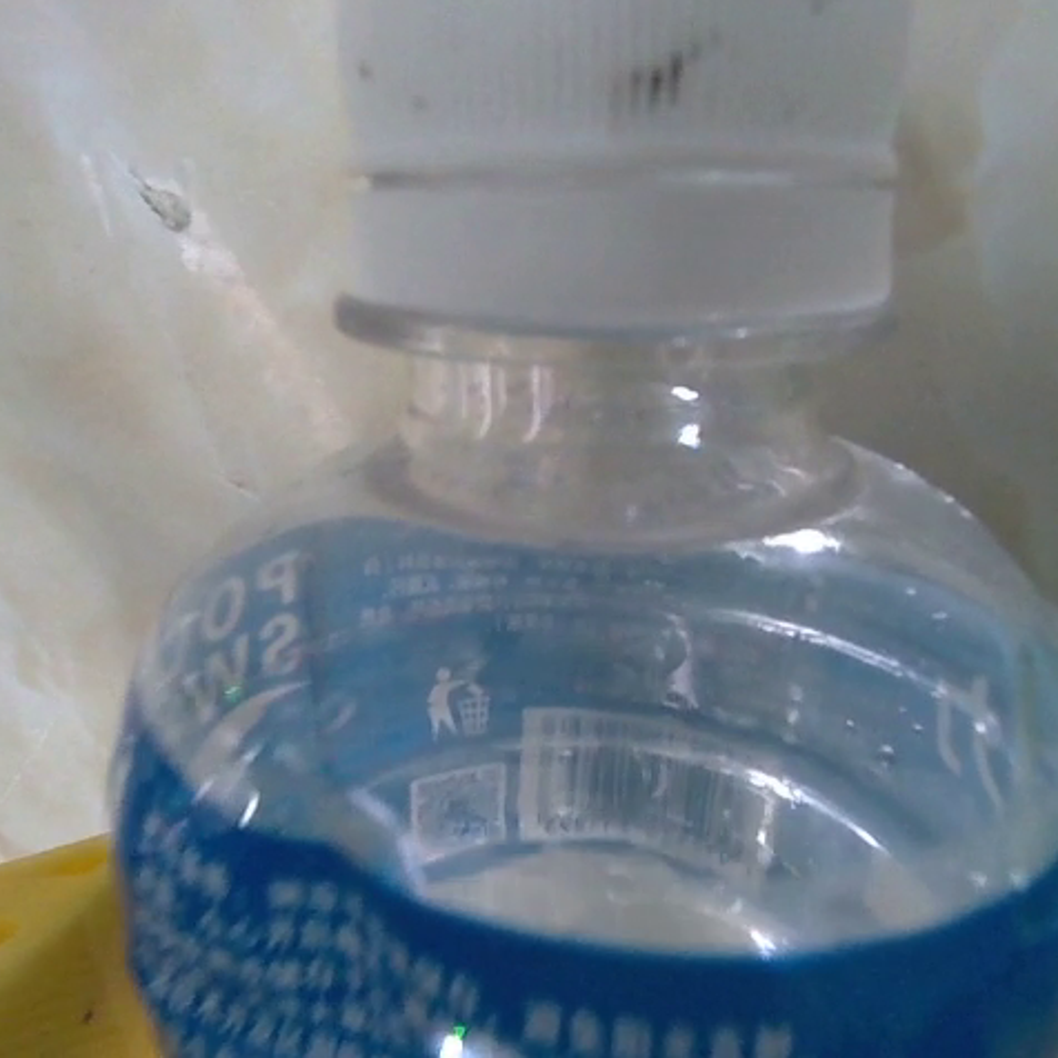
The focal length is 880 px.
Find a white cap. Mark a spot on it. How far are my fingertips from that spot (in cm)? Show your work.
Where the fingertips would meet: at (557, 864), depth ≈ 9.3 cm
White cap: at (603, 163), depth ≈ 7.2 cm
Ahead = object depth − fingertip depth = 7.2 − 9.3 = -2.1 cm
Right of the fingertips ≈ 0.4 cm
Down from the fingertips ≈ -6.6 cm
Distance = √(ahead² + right² + down²) = √((-2.1)² + 0.4² + (-6.6)²) = 6.9 cm
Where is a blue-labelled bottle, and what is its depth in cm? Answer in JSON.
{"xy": [612, 723], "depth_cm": 7.4}
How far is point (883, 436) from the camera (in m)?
0.084
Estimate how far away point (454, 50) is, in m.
0.074
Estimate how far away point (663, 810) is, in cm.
7.0
